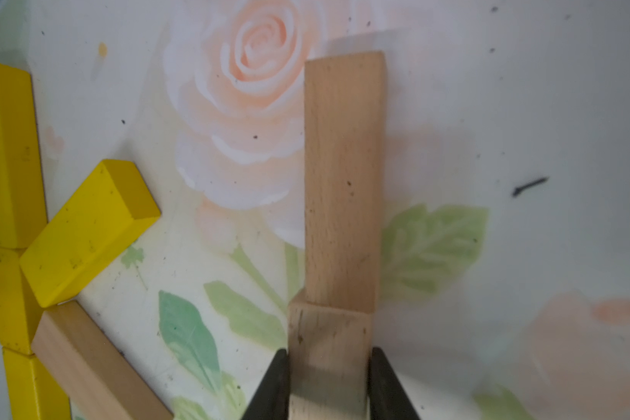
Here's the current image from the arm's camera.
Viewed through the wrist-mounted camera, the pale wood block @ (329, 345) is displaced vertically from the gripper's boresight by 1.2 cm up.
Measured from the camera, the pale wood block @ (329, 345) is 8.6 cm away.
